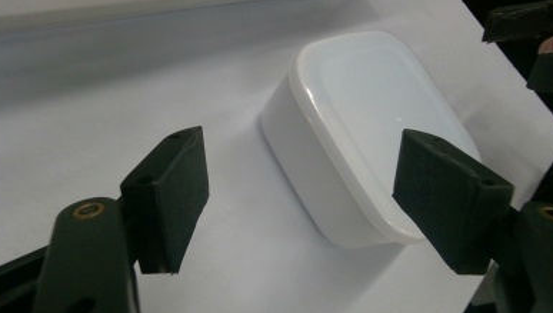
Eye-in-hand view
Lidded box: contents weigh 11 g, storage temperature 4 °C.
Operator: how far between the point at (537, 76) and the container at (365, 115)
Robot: 11.3 cm
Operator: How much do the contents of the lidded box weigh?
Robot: The contents of the lidded box weigh 11 g.
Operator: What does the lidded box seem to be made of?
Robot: It seems to be made of plastic.
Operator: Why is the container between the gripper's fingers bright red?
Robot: The container isn't red; it is white.
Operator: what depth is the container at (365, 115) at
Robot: 17.1 cm
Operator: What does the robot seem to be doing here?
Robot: Reaching to grasp a container
